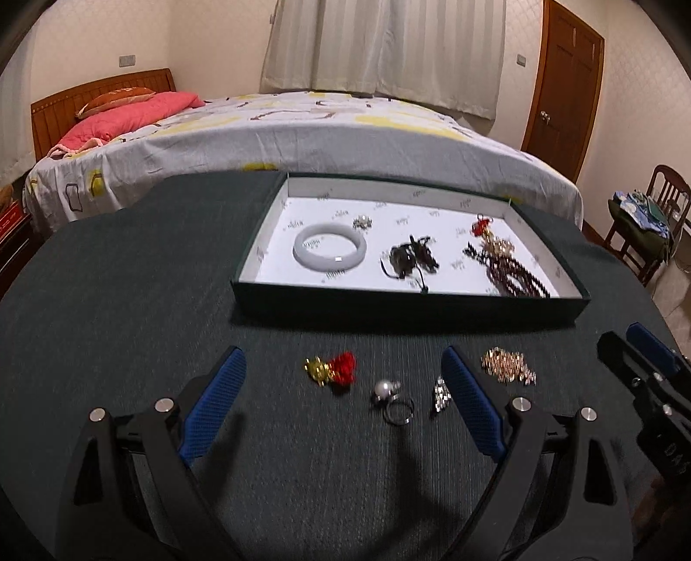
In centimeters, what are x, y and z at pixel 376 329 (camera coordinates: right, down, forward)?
(2.2, 3.5, 19.2)

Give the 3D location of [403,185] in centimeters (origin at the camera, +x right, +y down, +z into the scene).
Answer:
(7.6, -12.5, 33.0)

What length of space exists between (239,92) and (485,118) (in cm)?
184.5

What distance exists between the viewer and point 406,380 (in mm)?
163

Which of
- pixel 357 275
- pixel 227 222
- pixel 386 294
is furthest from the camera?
pixel 227 222

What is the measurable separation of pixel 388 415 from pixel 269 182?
0.41 meters

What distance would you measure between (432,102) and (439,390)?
1908mm

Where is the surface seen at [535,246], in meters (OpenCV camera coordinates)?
(0.246, -0.043, 0.280)

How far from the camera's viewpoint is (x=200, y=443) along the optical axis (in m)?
0.06

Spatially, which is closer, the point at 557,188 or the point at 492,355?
the point at 492,355

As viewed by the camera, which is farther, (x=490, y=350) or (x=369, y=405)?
(x=490, y=350)

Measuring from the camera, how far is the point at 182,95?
3.360ft

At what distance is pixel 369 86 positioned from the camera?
4.700 ft

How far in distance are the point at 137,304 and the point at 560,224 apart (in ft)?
2.36

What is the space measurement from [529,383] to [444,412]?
0.08m

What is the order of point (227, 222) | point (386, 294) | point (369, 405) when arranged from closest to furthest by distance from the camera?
point (369, 405)
point (386, 294)
point (227, 222)

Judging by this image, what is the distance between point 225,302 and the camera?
7.85 inches

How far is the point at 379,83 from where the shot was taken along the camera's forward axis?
56.74 inches

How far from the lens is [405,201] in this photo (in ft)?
1.13

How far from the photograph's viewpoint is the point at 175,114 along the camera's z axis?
3.259 ft

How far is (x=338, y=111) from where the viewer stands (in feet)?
2.19

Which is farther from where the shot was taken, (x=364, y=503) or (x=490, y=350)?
(x=490, y=350)

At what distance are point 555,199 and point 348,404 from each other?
0.70 m
